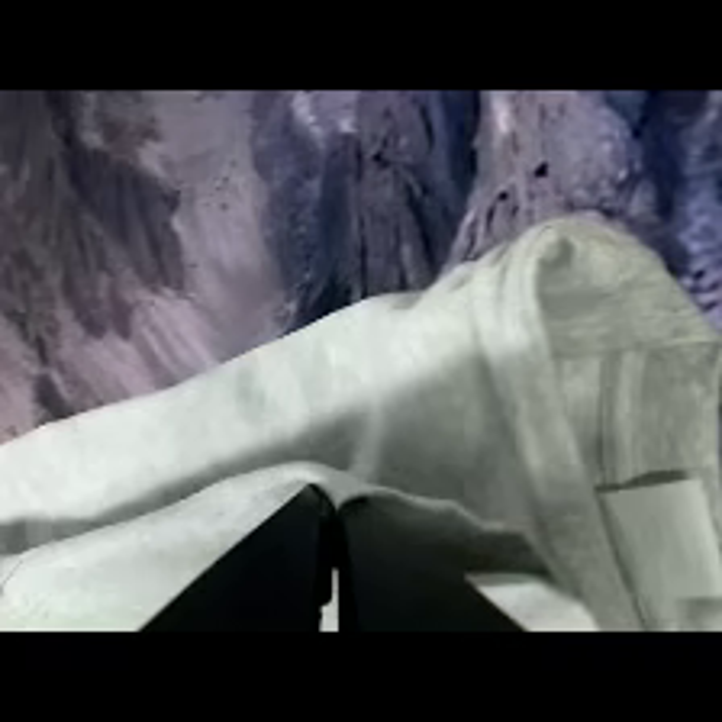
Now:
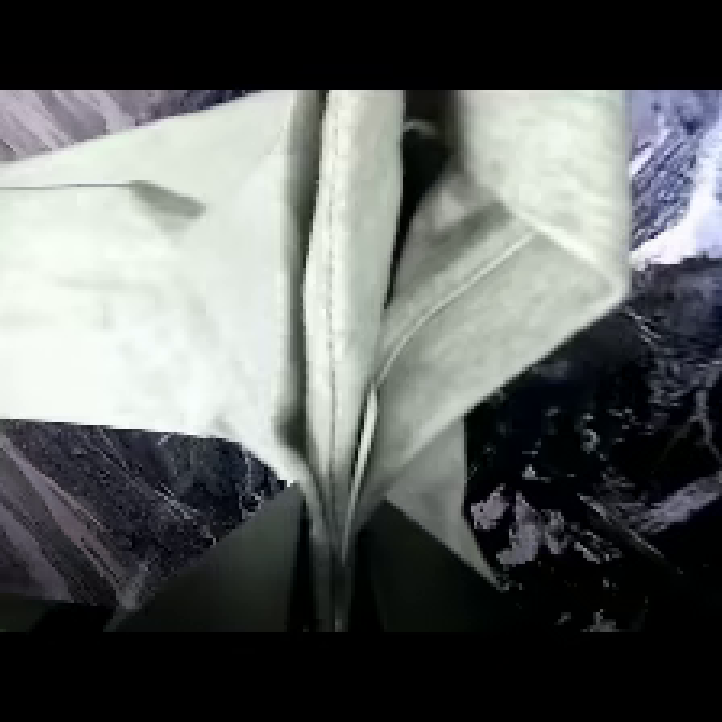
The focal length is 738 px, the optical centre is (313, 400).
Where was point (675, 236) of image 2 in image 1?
out of view
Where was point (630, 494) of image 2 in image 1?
out of view
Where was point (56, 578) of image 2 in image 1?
out of view
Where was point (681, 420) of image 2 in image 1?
out of view
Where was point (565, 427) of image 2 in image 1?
out of view
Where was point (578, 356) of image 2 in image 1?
out of view
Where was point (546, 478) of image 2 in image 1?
out of view
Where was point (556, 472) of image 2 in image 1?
out of view
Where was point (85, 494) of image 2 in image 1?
out of view
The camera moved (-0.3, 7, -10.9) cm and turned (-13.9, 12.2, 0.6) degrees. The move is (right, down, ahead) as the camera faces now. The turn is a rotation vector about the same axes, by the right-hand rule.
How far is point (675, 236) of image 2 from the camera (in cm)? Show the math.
In image 1: out of view, so can't triangulate
Estimated depth ≈ 31.8 cm
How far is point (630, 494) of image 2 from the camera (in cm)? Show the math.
In image 1: out of view, so can't triangulate
Estimated depth ≈ 37.0 cm
